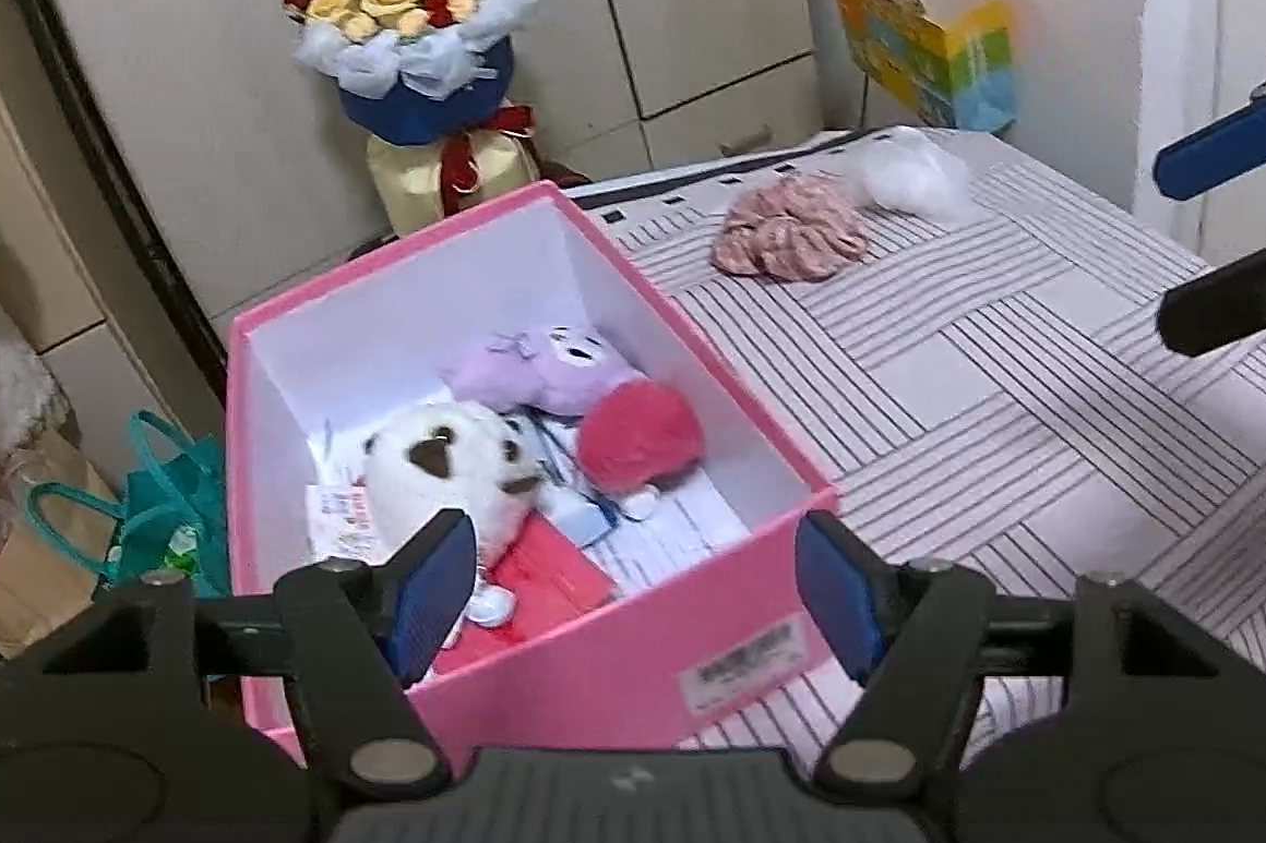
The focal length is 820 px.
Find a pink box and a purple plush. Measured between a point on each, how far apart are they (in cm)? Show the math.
Pink box: at (355, 345), depth ≈ 46.7 cm
Purple plush: at (561, 369), depth ≈ 42.9 cm
Gap across the image ≈ 12.8 cm
Depth gap = 46.7 − 42.9 = 3.8 cm
Distance = √(gap across the image² + depth gap²) = √(12.8² + 3.8²) = 13.4 cm
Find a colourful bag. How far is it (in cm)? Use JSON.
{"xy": [167, 517], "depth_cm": 96.5}
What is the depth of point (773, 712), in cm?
30.2
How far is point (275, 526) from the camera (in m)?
0.34
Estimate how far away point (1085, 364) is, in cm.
41.3
